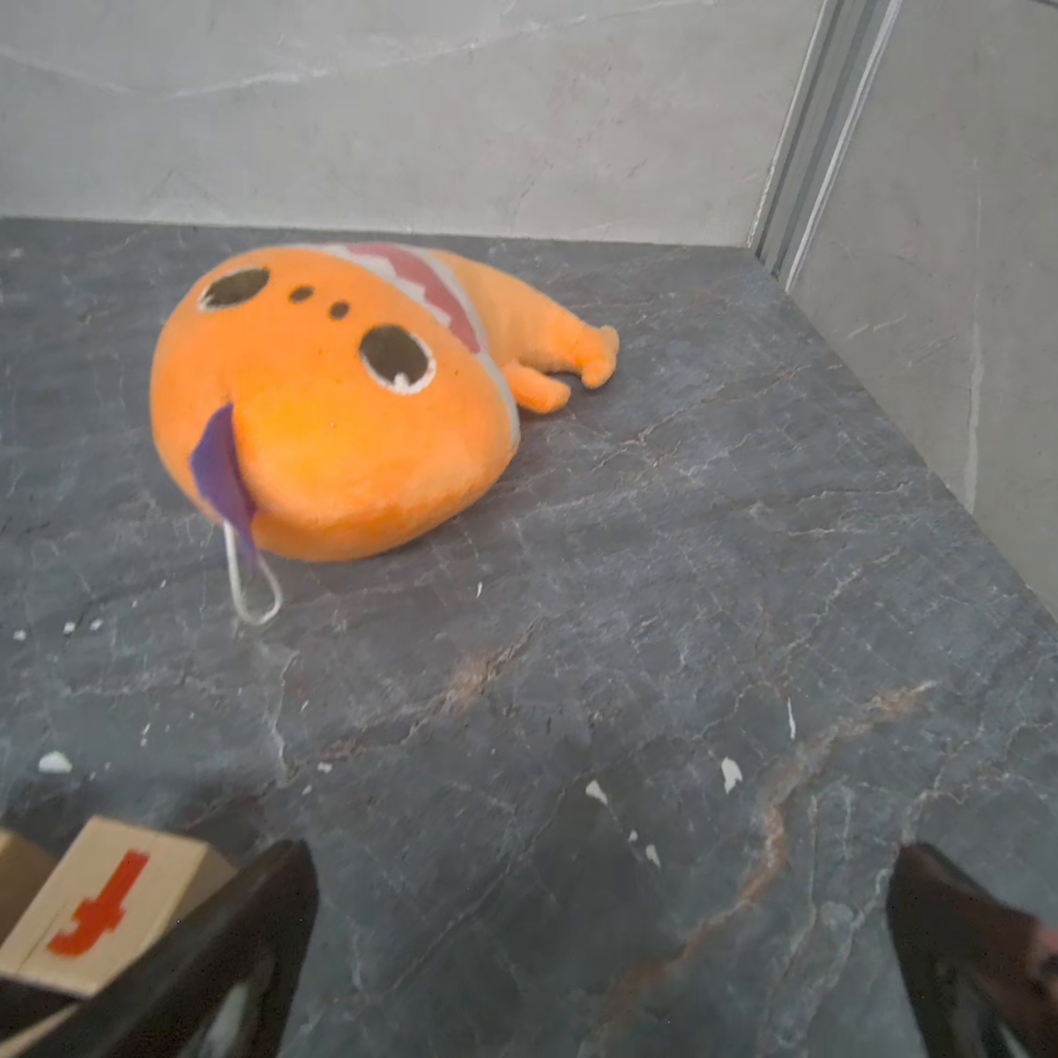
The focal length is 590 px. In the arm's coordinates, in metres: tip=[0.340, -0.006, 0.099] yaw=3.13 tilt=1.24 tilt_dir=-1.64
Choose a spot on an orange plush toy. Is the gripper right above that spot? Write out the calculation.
Orange plush toy: pixel (350, 365)
Where the gripper would land: (565, 978)
Gap right in the picture: about -0.079 m
Gap up in the picture: about 0.123 m
Picture right, in the arm's axes = (cos(yaw), sin(yaw)) = (cos(3.13), sin(3.13)) = (-1.000, 0.012)
Picture up, in the arm's axes = (-sin(yaw), cos(yaw)) = (-0.012, -1.000)
Move = gap right * picture right + gap up * picture up = -0.079 * (-1.000, 0.012) + 0.123 * (-0.012, -1.000) = (0.078, -0.124) m
New position = tip + move = (0.340, -0.006) + (0.078, -0.124) = (0.418, -0.130) m
Length of the move = sqrt(0.078^2 + (-0.124)^2) = 0.146 m
Lined up (within 0.02 m)? 0.146 >= 0.02, so no
